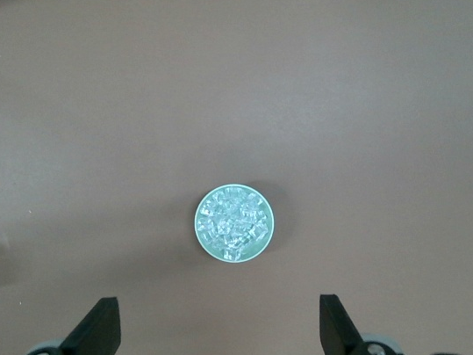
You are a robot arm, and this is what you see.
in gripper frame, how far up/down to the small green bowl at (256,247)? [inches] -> down by 4.2 in
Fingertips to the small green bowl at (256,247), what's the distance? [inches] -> 16.7 in
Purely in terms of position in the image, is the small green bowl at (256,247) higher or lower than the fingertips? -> higher
